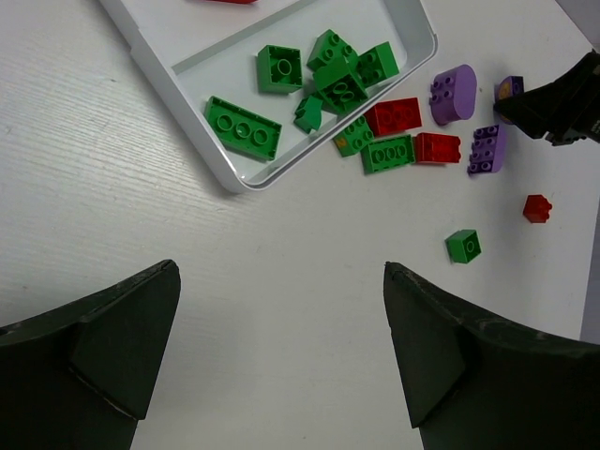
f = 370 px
Which would survive longer if the image were gradually cropped from the right: the green brick at x=242, y=130 or the purple brick at x=453, y=89?
The green brick.
Seen from the camera, does reaching the green brick at x=242, y=130 from its right put the hand between the purple brick at x=453, y=89 and the green brick at x=242, y=130?
Yes.
